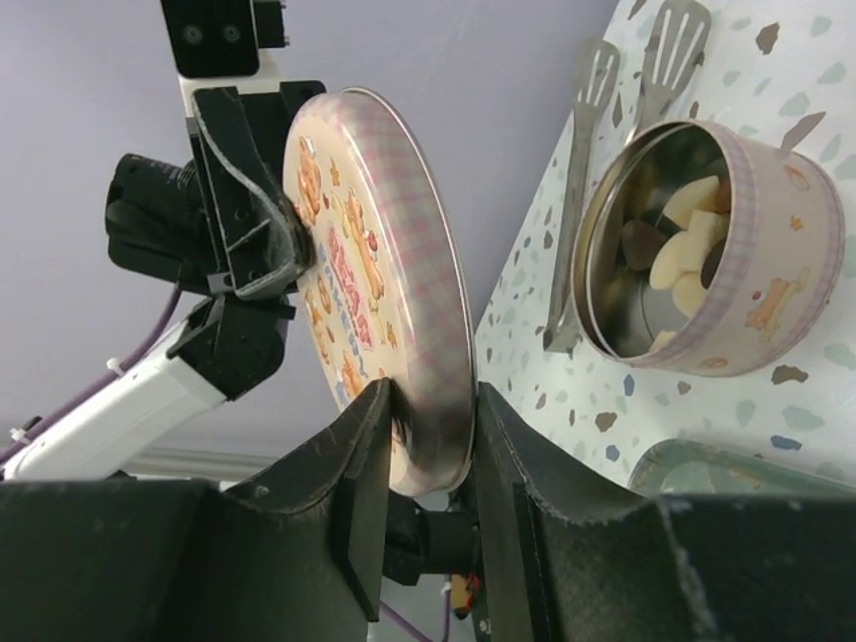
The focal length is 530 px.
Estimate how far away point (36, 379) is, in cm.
69.9
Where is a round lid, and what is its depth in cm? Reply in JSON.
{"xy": [381, 290], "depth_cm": 13.2}
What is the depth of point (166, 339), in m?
0.38
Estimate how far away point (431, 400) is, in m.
0.13
